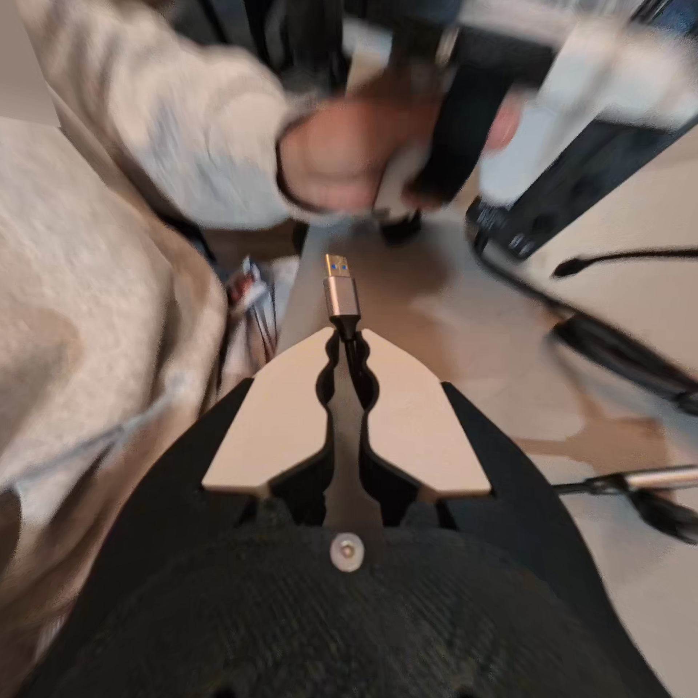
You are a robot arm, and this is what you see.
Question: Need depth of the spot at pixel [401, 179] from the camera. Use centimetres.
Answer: 17.6

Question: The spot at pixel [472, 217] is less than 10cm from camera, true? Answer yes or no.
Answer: No.

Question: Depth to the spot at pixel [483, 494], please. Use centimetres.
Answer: 6.4

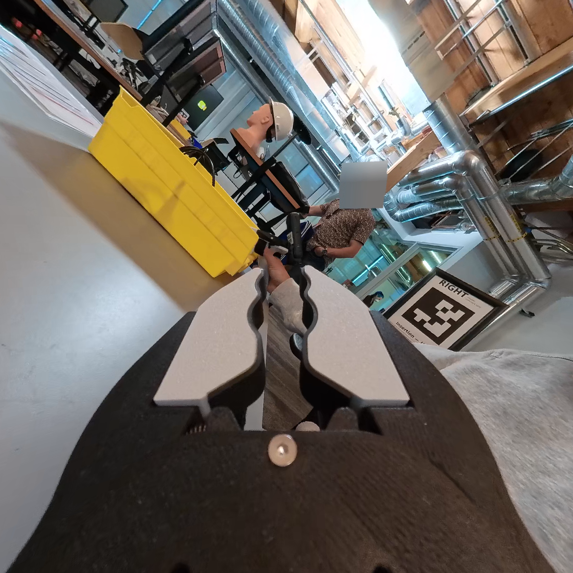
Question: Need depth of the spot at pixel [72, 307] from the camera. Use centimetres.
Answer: 16.0

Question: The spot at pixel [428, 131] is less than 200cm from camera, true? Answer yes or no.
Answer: No.

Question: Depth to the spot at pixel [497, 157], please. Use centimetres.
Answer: 283.6

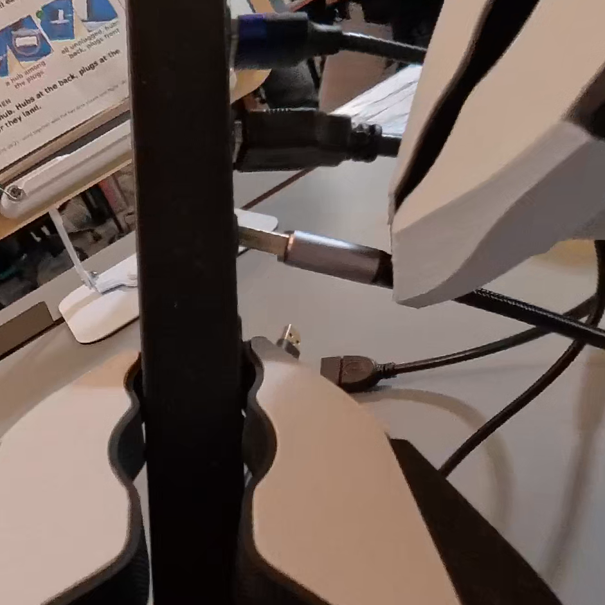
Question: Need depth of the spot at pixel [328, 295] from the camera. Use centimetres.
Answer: 37.7

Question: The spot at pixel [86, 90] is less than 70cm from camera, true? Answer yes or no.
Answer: Yes.

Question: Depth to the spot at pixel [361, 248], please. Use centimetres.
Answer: 12.4

